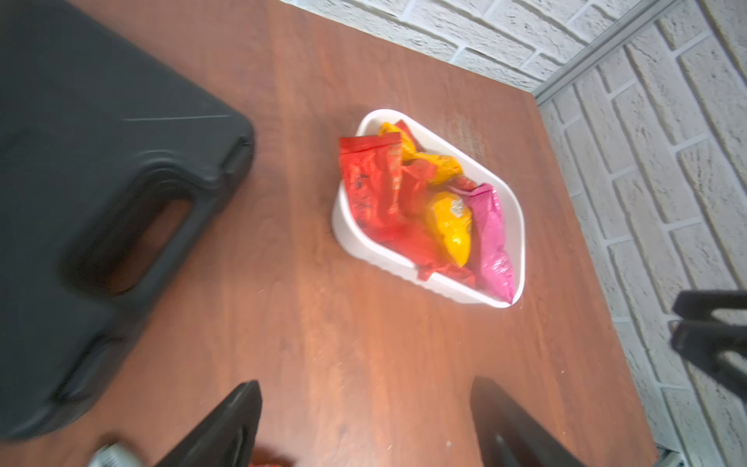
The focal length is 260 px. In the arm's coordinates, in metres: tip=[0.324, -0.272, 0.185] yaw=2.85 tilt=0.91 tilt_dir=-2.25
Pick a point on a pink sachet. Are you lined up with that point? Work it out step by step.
Pink sachet: at (491, 266)
Spot straight below the gripper: (286, 362)
Gap right in the picture ≈ 0.180 m
Gap up in the picture ≈ 0.082 m
Picture right, in the arm's axes = (cos(yaw), sin(yaw)) = (cos(2.85), sin(2.85)) = (-0.958, 0.287)
Picture up, in the arm's axes = (-sin(yaw), cos(yaw)) = (-0.287, -0.958)
Move = gap right · picture right + gap up · picture up = 0.180 · (-0.958, 0.287) + 0.082 · (-0.287, -0.958) = (-0.196, -0.027) m
Target = tip + move = (0.324, -0.272) + (-0.196, -0.027) = (0.128, -0.299) m
Length of the move = √((-0.196)² + (-0.027)²) = 0.198 m
Lined up (within 0.02 m)? 0.198 ≥ 0.02, so no
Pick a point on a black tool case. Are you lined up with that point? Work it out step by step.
Black tool case: at (118, 140)
Spot straight below the gripper: (286, 362)
Gap right in the picture ≈ -0.136 m
Gap up in the picture ≈ 0.137 m
Picture right, in the arm's axes = (cos(yaw), sin(yaw)) = (cos(2.85), sin(2.85)) = (-0.958, 0.287)
Picture up, in the arm's axes = (-sin(yaw), cos(yaw)) = (-0.287, -0.958)
Move = gap right · picture right + gap up · picture up = -0.136 · (-0.958, 0.287) + 0.137 · (-0.287, -0.958) = (0.091, -0.170) m
Target = tip + move = (0.324, -0.272) + (0.091, -0.170) = (0.415, -0.442) m
Length of the move = √(0.091² + (-0.170)²) = 0.193 m
Lined up (within 0.02 m)? 0.193 ≥ 0.02, so no
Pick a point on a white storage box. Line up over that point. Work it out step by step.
White storage box: at (359, 245)
Spot straight below the gripper: (286, 362)
Gap right in the picture ≈ 0.052 m
Gap up in the picture ≈ 0.099 m
Picture right, in the arm's axes = (cos(yaw), sin(yaw)) = (cos(2.85), sin(2.85)) = (-0.958, 0.287)
Picture up, in the arm's axes = (-sin(yaw), cos(yaw)) = (-0.287, -0.958)
Move = gap right · picture right + gap up · picture up = 0.052 · (-0.958, 0.287) + 0.099 · (-0.287, -0.958) = (-0.078, -0.080) m
Target = tip + move = (0.324, -0.272) + (-0.078, -0.080) = (0.246, -0.352) m
Length of the move = √((-0.078)² + (-0.080)²) = 0.112 m
Lined up before the move (within 0.02 m)? 0.112 ≥ 0.02, so no
